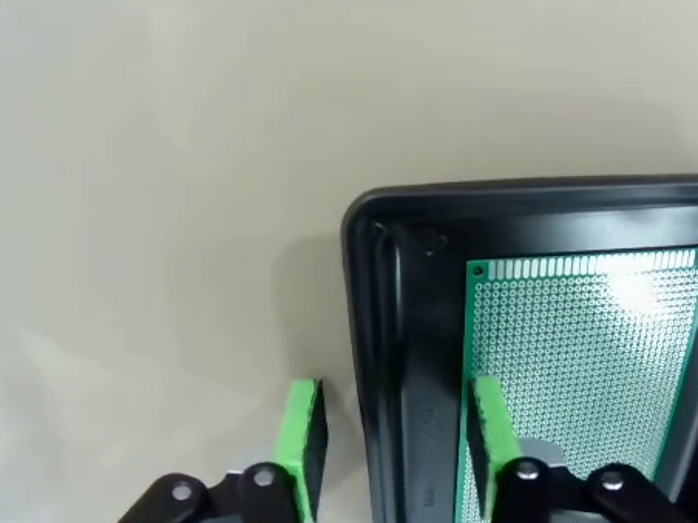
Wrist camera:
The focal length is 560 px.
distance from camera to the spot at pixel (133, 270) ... 0.152 meters
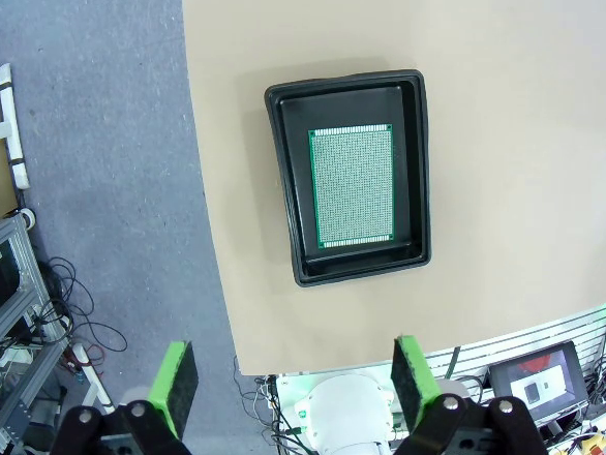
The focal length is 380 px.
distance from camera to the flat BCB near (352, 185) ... 0.357 meters
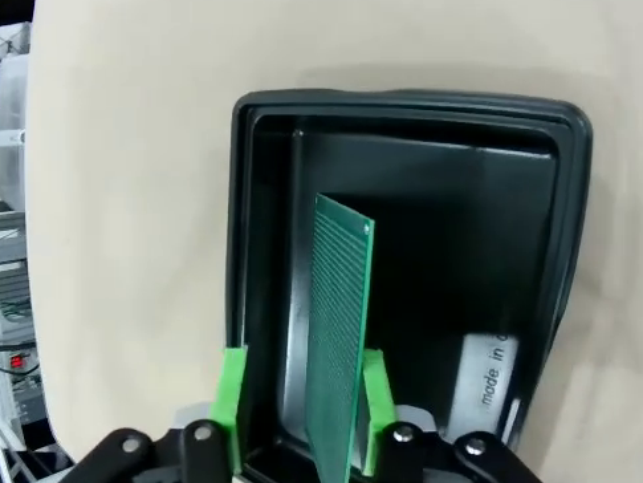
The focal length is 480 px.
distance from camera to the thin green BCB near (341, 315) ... 0.157 meters
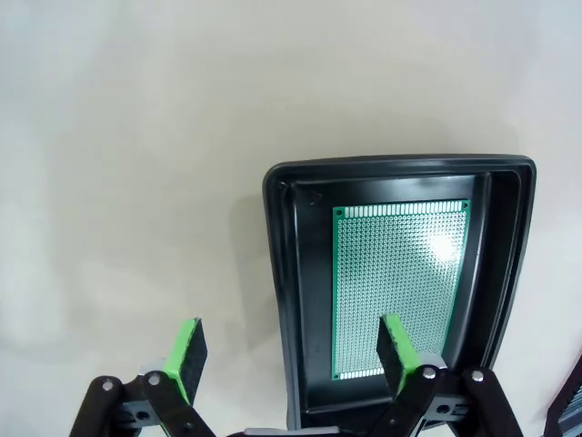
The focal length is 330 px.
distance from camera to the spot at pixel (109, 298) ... 0.176 meters
